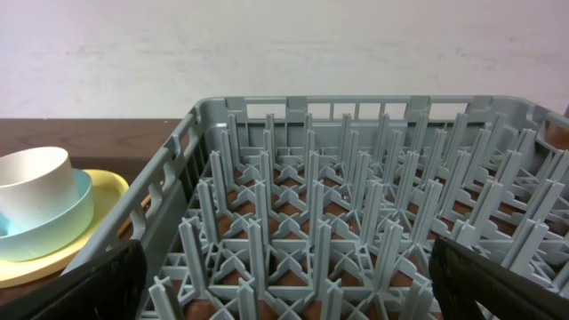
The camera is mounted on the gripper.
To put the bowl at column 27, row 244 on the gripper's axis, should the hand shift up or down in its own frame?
down

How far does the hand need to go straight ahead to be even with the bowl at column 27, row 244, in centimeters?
approximately 14.5 centimeters

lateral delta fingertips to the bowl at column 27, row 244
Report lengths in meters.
0.249 meters left

